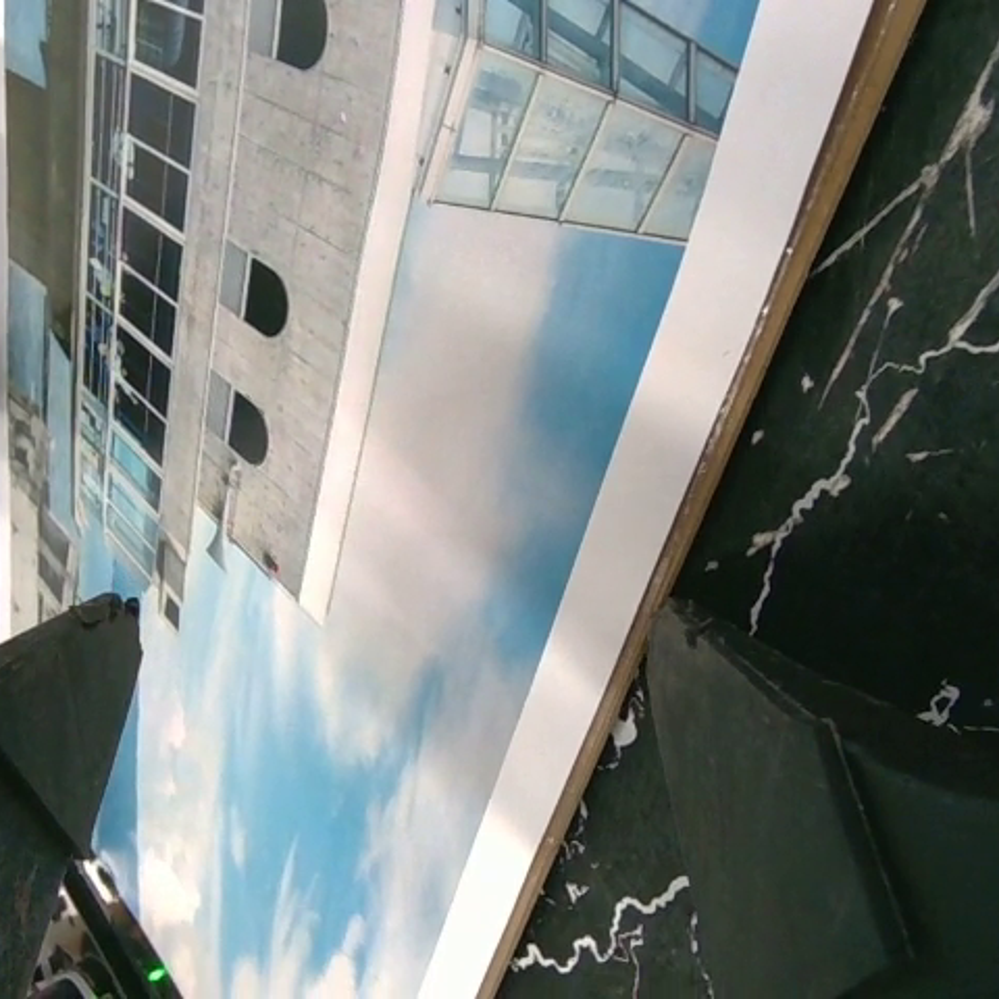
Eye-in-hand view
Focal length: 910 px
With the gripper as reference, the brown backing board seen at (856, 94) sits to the right.
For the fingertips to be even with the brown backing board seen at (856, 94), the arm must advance 3.3 cm.
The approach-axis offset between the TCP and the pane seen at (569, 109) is 6.1 cm.
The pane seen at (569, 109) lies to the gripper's right.
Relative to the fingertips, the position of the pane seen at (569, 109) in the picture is higher.
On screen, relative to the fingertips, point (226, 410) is higher.
